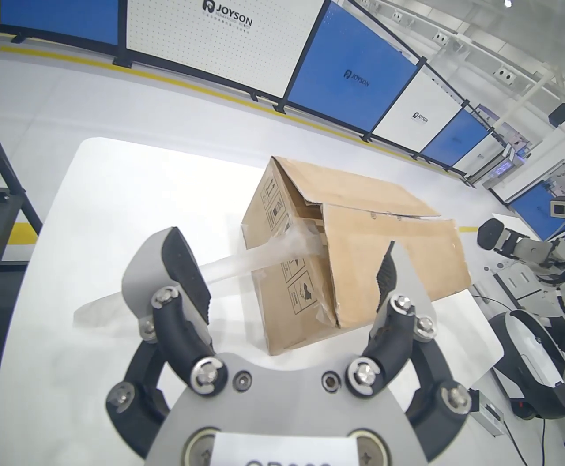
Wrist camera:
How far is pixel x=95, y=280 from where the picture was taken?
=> ~258 millimeters
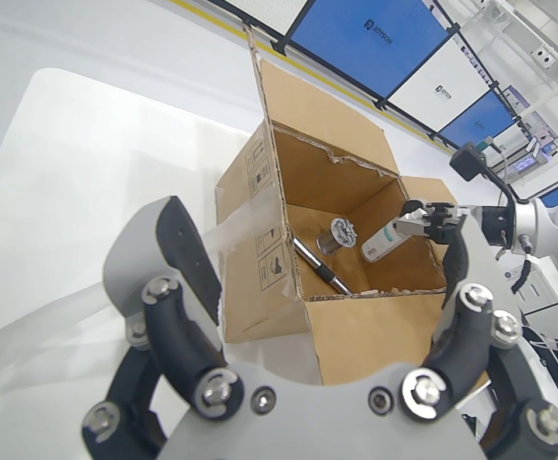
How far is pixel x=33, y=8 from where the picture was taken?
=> ~1147 millimeters
